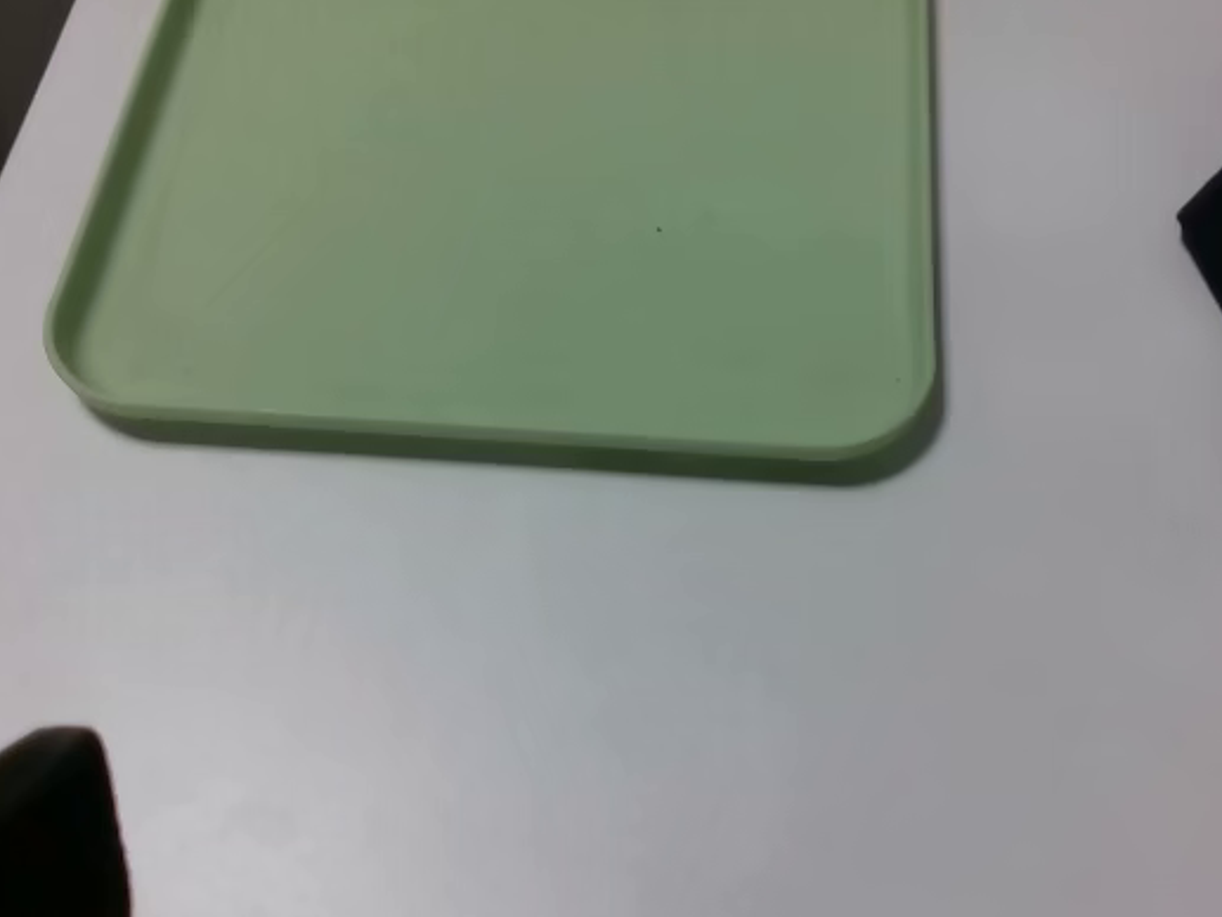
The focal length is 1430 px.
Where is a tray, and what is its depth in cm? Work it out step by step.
Pixel: (533, 171)
Endpoints: (100, 185), (934, 185)
Apparent size = 934 - 100 = 834 px
Real size ≈ 27.2 cm
Depth = focal length × real size / apparent size = 1430 × 27.2 / 834 = 46.6 cm
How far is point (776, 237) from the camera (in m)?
0.464
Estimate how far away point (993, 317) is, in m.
0.449
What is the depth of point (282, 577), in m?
0.404
